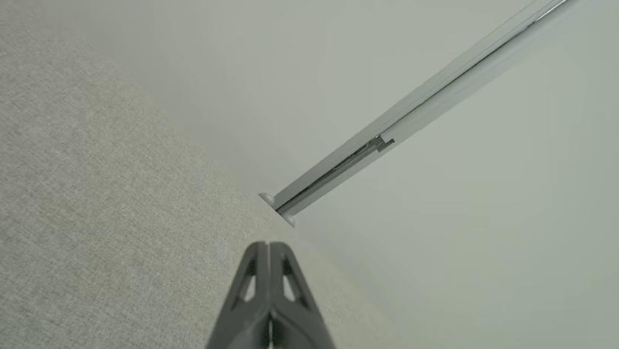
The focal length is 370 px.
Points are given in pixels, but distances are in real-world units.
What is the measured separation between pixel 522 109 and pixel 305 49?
416 millimetres

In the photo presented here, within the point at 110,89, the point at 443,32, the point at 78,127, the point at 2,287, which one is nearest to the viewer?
the point at 2,287

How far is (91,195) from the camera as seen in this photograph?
205mm

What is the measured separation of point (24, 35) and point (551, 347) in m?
1.30

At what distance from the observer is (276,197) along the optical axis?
30.37 inches

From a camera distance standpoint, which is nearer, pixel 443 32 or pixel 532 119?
pixel 443 32

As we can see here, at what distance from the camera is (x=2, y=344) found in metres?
0.12

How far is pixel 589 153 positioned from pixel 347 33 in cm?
53.8

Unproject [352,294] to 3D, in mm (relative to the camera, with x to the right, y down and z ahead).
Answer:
(56, 154, 458)

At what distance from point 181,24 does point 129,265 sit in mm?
532

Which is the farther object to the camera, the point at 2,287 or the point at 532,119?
the point at 532,119

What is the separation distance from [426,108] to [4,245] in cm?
68.0

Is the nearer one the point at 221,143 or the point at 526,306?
the point at 221,143

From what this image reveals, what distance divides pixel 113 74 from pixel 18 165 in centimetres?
17.6

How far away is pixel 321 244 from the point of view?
0.83 metres

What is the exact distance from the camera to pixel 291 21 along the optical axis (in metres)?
0.63

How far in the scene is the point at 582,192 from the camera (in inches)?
31.43

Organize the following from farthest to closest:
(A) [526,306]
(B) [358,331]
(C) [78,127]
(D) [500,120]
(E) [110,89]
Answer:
1. (A) [526,306]
2. (D) [500,120]
3. (B) [358,331]
4. (E) [110,89]
5. (C) [78,127]

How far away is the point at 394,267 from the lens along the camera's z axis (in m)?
0.86

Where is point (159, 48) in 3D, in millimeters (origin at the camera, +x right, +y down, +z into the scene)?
(-255, -215, 633)

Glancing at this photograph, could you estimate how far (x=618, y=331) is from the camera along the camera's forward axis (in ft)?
3.22

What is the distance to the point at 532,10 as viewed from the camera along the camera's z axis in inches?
25.57

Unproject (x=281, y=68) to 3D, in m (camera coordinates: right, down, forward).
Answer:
(-0.050, -0.182, 0.660)
